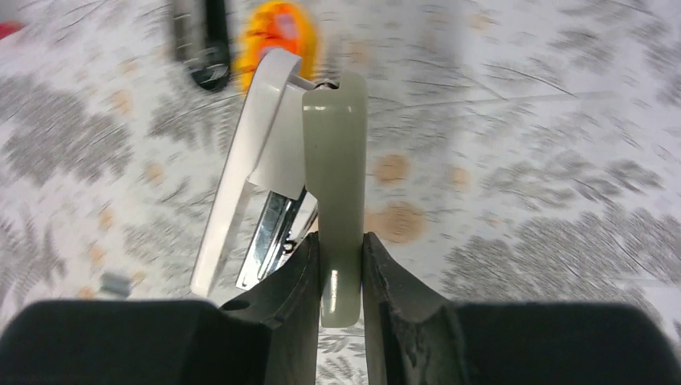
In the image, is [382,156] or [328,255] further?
[382,156]

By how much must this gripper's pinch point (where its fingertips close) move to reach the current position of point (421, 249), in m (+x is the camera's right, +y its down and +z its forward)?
(0.056, 0.019, 0.097)

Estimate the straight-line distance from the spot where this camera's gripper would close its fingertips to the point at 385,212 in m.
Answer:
0.101

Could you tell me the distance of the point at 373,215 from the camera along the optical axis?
24.8 cm

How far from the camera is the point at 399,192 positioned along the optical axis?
24.2 centimetres

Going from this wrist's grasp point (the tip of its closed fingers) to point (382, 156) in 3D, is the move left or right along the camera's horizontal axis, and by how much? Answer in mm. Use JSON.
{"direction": "right", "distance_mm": 28}

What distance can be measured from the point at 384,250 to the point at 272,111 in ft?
0.192

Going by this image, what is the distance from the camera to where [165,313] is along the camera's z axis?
0.033m

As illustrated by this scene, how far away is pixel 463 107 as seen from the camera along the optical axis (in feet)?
0.739

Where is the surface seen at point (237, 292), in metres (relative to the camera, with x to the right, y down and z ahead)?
(-0.085, 0.076, 0.276)

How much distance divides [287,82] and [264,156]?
0.025 metres

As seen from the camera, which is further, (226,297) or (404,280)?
(226,297)

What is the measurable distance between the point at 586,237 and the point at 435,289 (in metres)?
0.105

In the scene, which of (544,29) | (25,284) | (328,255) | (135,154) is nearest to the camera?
(328,255)

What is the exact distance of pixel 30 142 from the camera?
282mm

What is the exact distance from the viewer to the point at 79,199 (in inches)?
11.19

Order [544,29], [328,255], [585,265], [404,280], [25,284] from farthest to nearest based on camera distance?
[25,284] → [585,265] → [544,29] → [328,255] → [404,280]

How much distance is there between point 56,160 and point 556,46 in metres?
0.377

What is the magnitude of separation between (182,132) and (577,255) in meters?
0.292

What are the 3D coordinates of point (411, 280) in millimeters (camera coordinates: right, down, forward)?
(18, 22, 91)

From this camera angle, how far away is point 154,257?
283mm

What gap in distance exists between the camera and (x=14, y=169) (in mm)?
289

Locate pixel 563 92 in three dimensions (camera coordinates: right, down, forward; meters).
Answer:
(0.137, -0.065, 0.215)

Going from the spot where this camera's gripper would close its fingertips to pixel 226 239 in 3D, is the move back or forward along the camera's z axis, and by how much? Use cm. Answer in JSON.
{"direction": "back", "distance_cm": 2.1}

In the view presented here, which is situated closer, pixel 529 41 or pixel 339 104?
pixel 339 104

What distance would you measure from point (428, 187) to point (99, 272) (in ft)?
0.926

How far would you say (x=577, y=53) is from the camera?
8.26 inches
